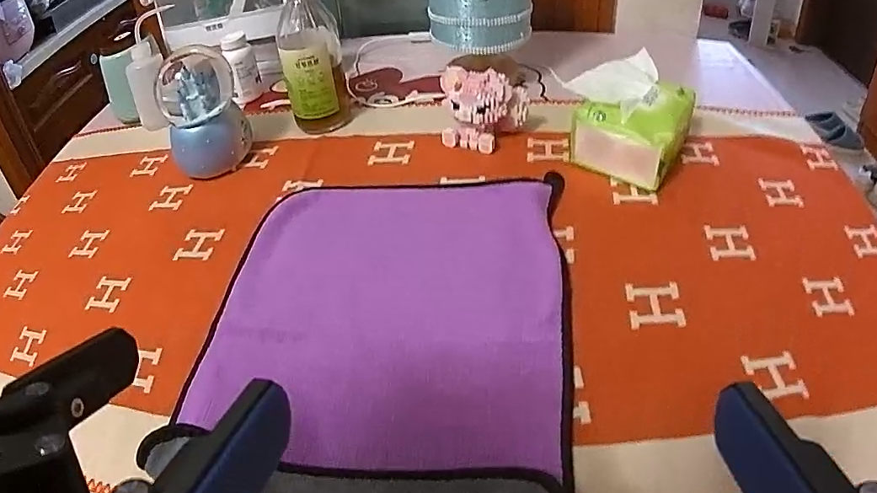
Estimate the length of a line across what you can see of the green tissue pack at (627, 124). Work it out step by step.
Physical size ≈ 11.3 cm
Edge pixels: (577, 107), (682, 143)
Apparent size = sqrt((682 - 577)^2 + (143 - 107)^2) = 111 px
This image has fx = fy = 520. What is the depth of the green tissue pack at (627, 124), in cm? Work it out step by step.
Distance = focal length * physical size / apparent size = 520 * 11.3 / 111 = 52.9 cm
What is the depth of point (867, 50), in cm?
232.0
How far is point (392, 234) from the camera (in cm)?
46.2
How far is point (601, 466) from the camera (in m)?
0.309
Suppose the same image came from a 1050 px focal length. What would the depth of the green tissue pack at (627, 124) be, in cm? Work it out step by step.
Distance = focal length * physical size / apparent size = 1050 * 11.3 / 111 = 106.9 cm
